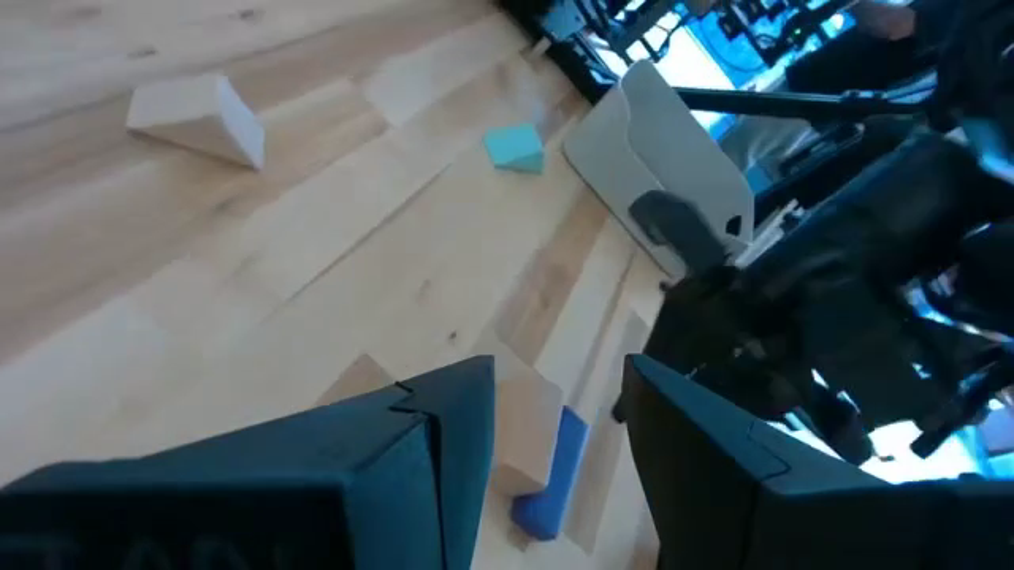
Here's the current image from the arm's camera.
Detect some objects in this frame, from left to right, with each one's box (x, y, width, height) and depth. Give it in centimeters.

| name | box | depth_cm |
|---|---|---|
| wooden block | [127, 74, 138, 95] | 23.2 |
| wooden block | [314, 355, 81, 52] | 25.4 |
| teal block | [483, 124, 60, 49] | 41.5 |
| wooden block | [491, 370, 71, 126] | 29.7 |
| blue block | [512, 407, 77, 133] | 26.8 |

